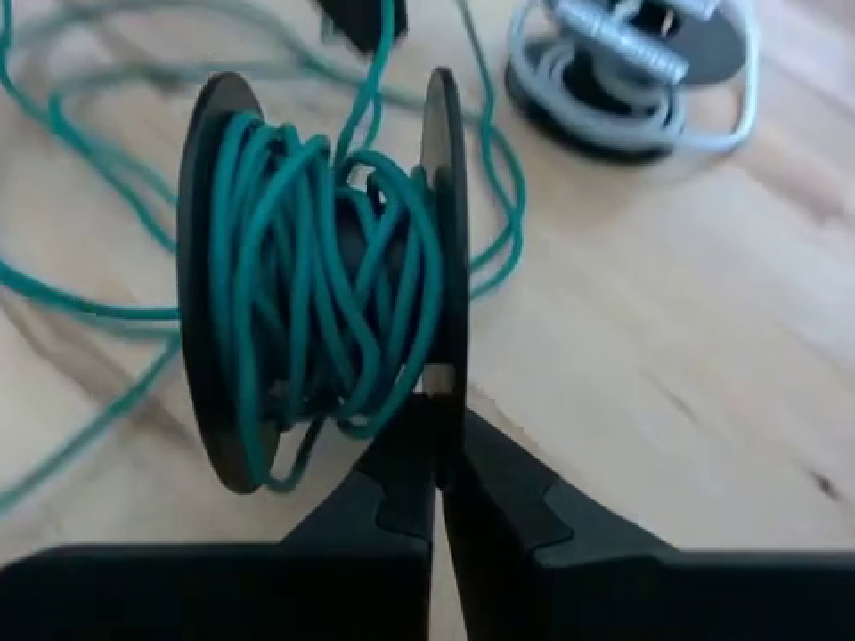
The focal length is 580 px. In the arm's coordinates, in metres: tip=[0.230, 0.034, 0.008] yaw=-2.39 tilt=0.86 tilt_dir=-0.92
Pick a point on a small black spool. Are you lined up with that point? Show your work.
Small black spool: at (319, 267)
Spot straight below the gripper: (439, 421)
Gap right in the picture: about -0.025 m
Gap up in the picture: about 0.016 m
Picture right, in the arm's axes = (cos(yaw), sin(yaw)) = (cos(-2.39), sin(-2.39)) = (-0.731, -0.683)
Picture up, in the arm's axes = (-sin(yaw), cos(yaw)) = (0.683, -0.731)
Move = gap right * picture right + gap up * picture up = -0.025 * (-0.731, -0.683) + 0.016 * (0.683, -0.731) = (0.029, 0.005) m
Goal = tip + move = (0.230, 0.034) + (0.029, 0.005) = (0.259, 0.039) m
Length of the move = sqrt(0.029^2 + 0.005^2) = 0.029 m
Lined up (within 0.02 m)? 0.029 >= 0.02, so no
